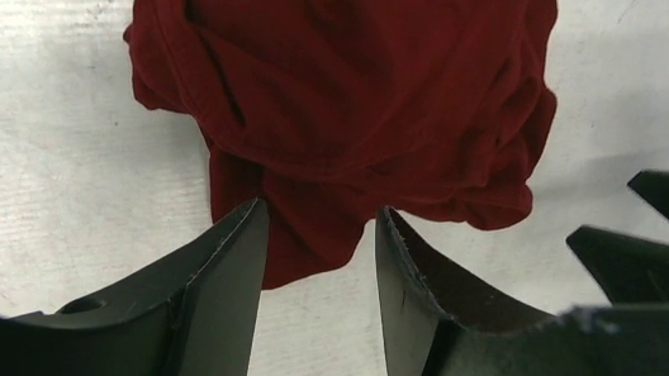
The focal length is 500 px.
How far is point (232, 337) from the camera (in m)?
0.11
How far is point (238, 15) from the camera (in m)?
0.19
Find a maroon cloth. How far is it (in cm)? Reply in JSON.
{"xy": [347, 29], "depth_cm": 18.4}
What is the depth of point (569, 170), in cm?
33.3
